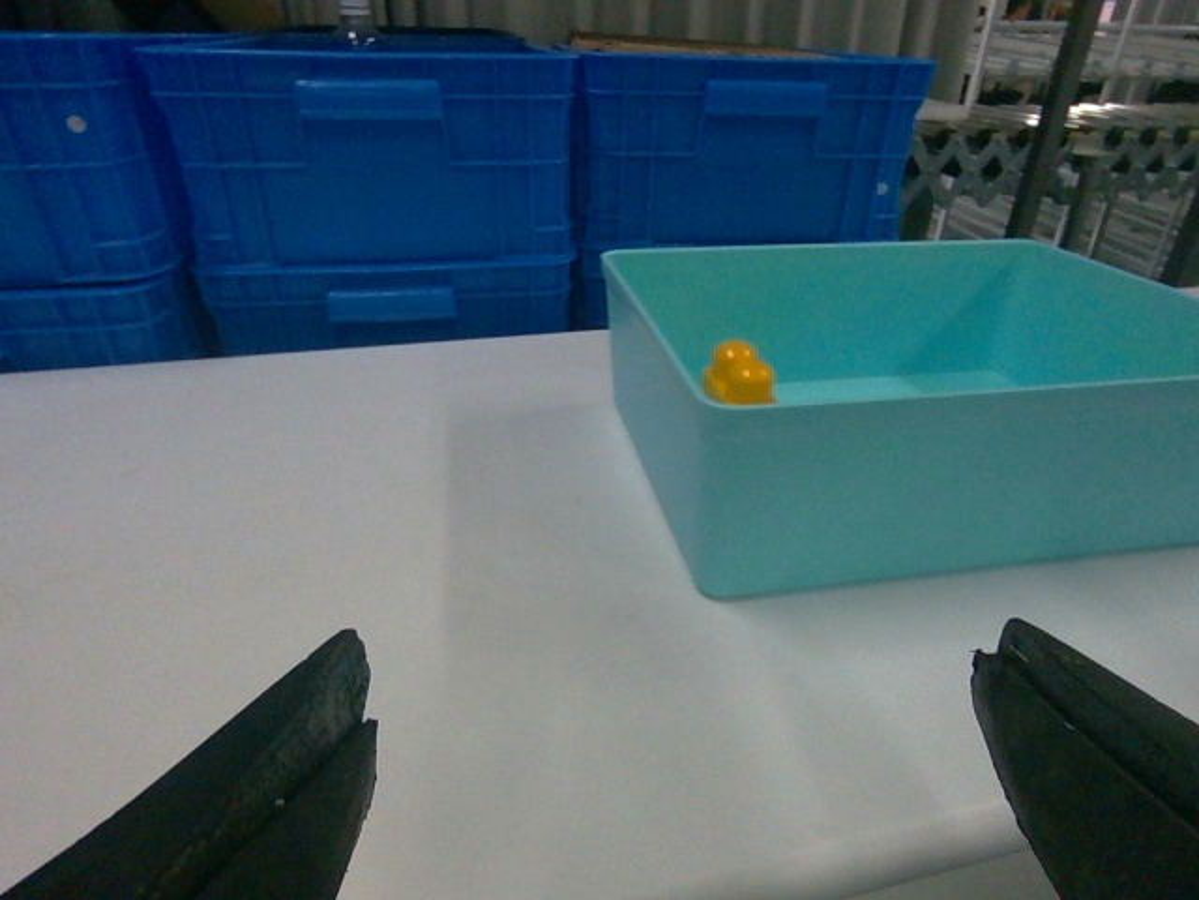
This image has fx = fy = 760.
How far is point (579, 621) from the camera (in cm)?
33.2
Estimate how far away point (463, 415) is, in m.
0.504
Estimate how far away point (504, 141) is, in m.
0.593
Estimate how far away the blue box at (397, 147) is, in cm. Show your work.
Physical size ≈ 28.9 cm
Opposite edges: (178, 151), (568, 145)
Size in pixels = √((568 − 178)² + (151 − 145)²) = 390 px
Depth = focal length × physical size / size in pixels = 760 × 28.9 / 390 = 56.3 cm
